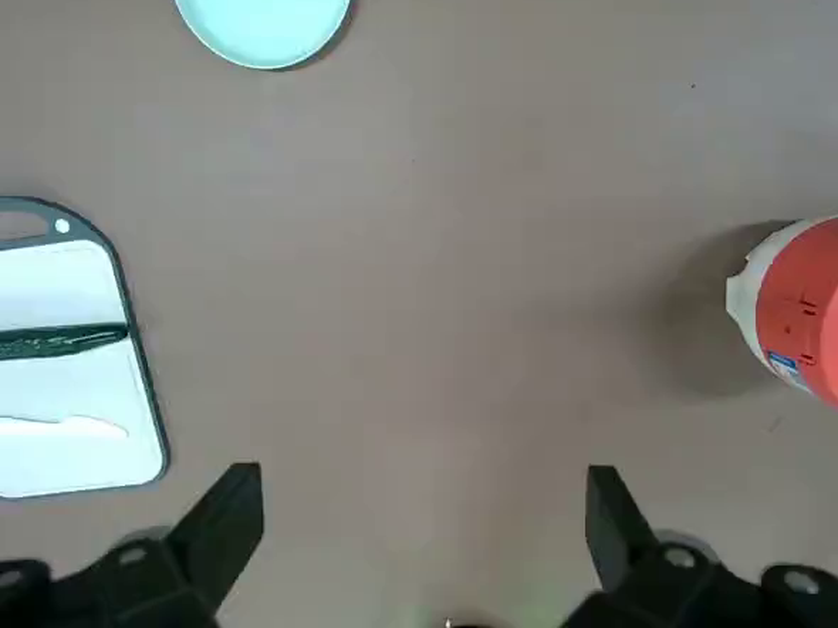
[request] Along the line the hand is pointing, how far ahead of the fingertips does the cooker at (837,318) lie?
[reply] about 281 millimetres
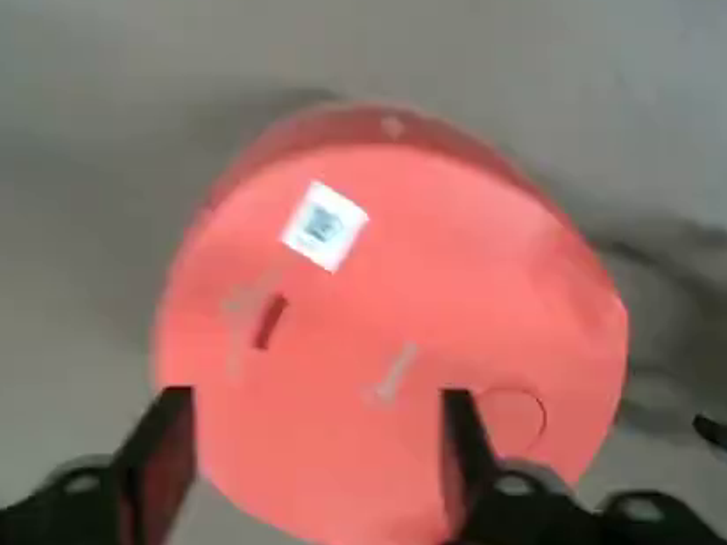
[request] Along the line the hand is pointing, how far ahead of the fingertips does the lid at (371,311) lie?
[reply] about 101 millimetres
